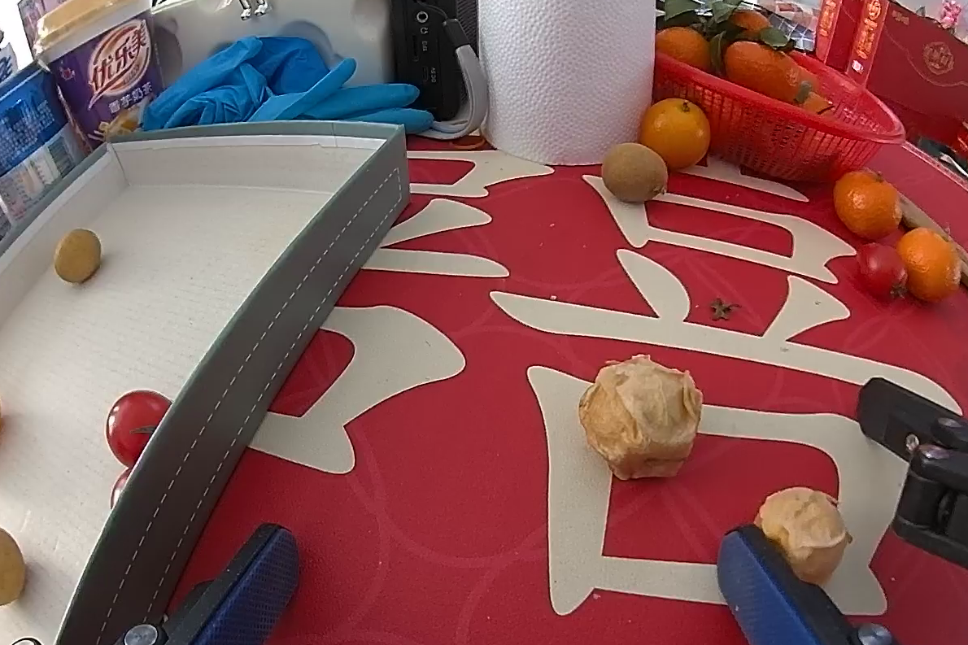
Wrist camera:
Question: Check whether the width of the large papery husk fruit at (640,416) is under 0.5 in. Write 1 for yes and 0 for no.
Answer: 0

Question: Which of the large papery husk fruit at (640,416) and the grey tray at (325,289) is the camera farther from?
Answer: The grey tray

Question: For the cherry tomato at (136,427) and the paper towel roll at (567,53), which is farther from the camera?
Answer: The paper towel roll

